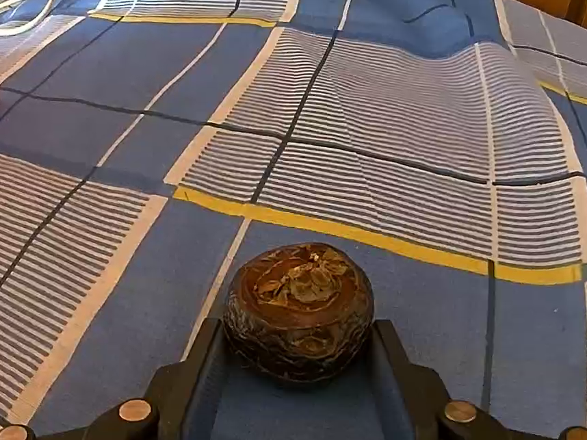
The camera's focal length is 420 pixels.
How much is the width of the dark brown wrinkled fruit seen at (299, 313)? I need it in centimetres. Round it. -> 4 cm.
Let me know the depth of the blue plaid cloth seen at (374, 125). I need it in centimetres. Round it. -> 20 cm.
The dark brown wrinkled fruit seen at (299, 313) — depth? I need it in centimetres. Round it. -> 11 cm.
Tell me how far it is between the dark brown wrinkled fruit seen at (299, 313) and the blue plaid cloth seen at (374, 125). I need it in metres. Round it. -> 0.12 m.
